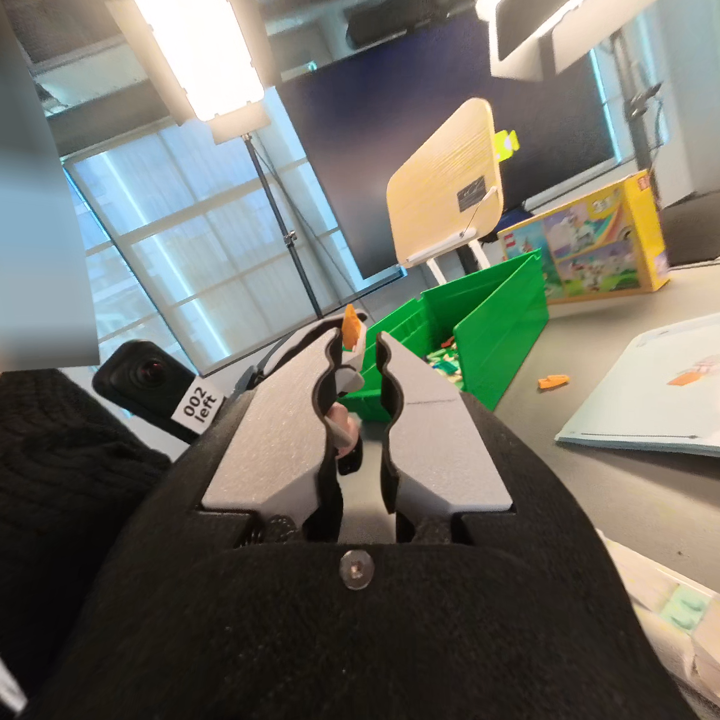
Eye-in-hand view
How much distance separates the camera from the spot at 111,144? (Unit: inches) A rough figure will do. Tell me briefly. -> Seen from the camera, the spot at 111,144 lies at a depth of 98 inches.
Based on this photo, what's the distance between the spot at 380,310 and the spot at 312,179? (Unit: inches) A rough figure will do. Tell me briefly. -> Going straight from the spot at 380,310 to the spot at 312,179 covers 55 inches.
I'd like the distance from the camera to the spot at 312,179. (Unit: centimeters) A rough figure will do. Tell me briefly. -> The distance between the lens and the spot at 312,179 is 289 centimeters.
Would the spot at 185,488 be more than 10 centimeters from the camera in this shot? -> nope
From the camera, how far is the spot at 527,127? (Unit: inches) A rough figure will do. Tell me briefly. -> The spot at 527,127 has a depth from the camera of 66 inches.
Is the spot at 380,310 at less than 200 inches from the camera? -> yep
